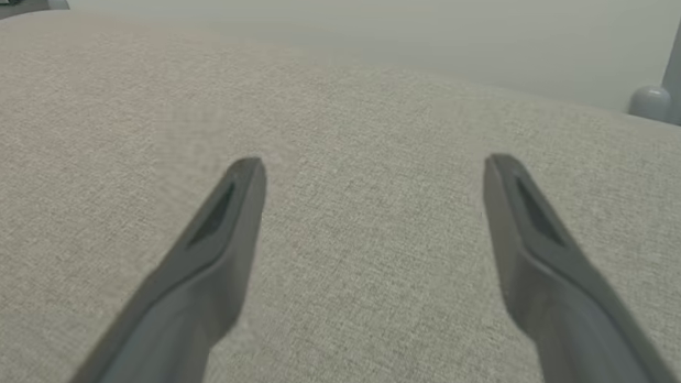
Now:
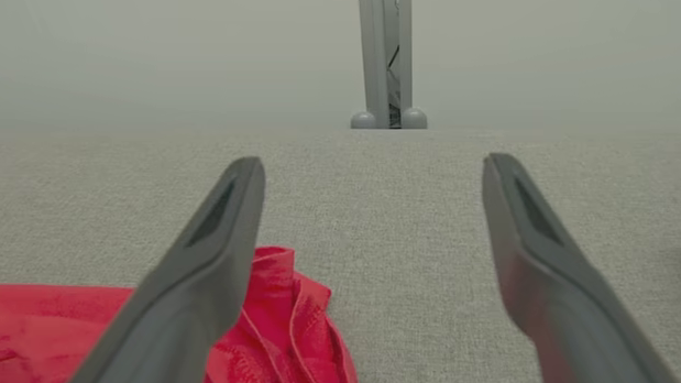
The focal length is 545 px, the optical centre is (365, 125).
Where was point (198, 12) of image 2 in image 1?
out of view
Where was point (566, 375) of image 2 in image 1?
on the gripper
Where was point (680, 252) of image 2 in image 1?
out of view
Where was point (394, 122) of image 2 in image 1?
out of view
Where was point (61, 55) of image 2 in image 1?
out of view
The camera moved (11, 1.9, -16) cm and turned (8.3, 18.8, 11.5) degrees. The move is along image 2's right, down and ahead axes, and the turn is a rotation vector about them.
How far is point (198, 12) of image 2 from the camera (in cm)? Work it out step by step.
Match in image 1: out of view, so can't triangulate
Depth by eye: about 77.1 cm
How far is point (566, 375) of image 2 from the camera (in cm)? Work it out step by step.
Match in image 1: it moves with the camera, so can't triangulate
Depth by eye: about 7.0 cm
